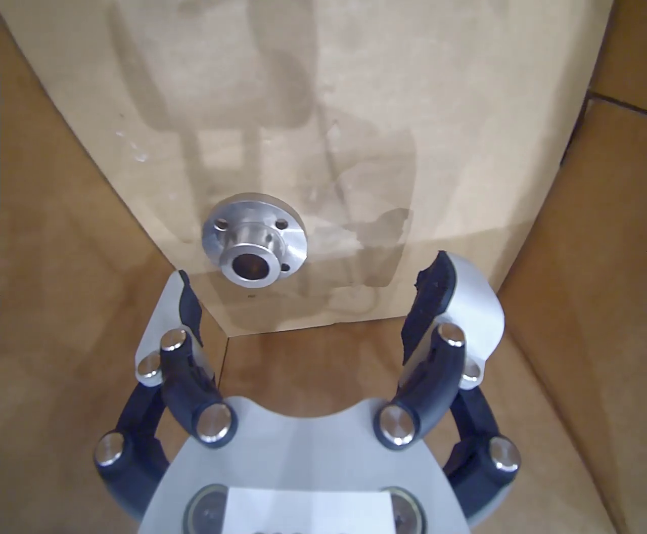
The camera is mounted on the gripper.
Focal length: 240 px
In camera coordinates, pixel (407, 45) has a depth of 8 centimetres.
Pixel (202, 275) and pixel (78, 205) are 7 centimetres apart.
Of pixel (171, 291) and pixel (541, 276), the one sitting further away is pixel (541, 276).
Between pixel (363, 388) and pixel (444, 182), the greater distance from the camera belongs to pixel (363, 388).
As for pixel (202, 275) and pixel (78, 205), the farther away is pixel (202, 275).
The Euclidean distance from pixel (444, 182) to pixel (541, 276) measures 9 centimetres.
